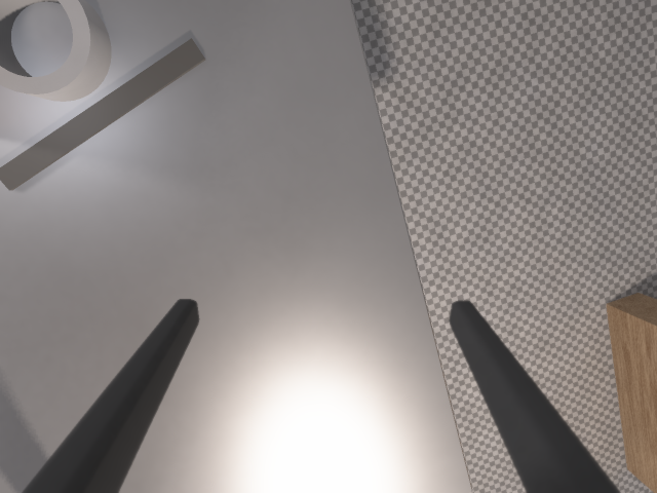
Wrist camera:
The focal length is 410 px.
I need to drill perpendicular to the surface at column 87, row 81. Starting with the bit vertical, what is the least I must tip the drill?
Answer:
~90°
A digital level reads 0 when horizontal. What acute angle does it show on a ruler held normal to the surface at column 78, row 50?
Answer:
~90°
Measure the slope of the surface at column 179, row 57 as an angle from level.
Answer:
~0°
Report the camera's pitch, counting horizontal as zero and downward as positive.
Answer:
~76°
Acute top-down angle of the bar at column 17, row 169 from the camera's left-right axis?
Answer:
~33°
